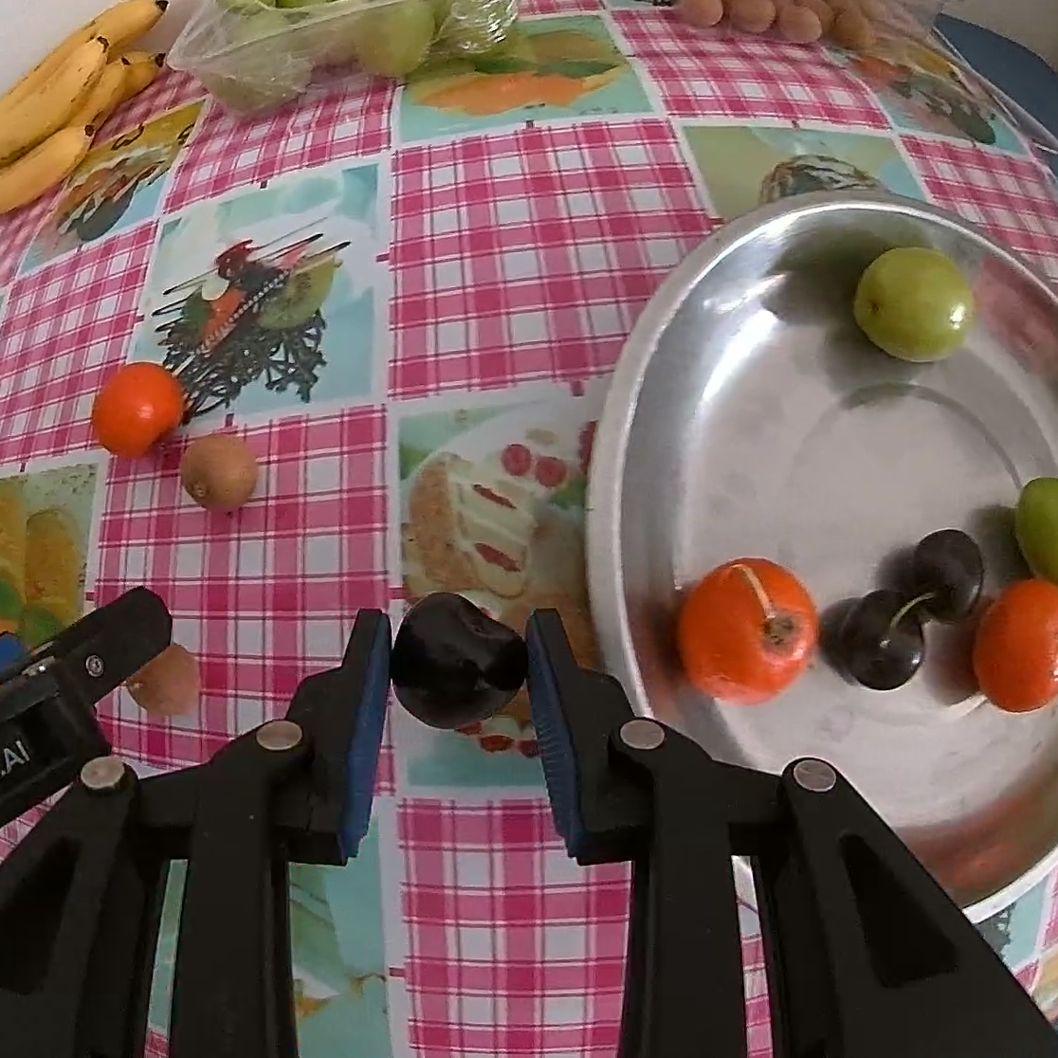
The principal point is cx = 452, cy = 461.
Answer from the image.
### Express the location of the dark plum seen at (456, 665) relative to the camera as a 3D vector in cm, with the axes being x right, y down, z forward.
(0.1, 3.7, 11.0)

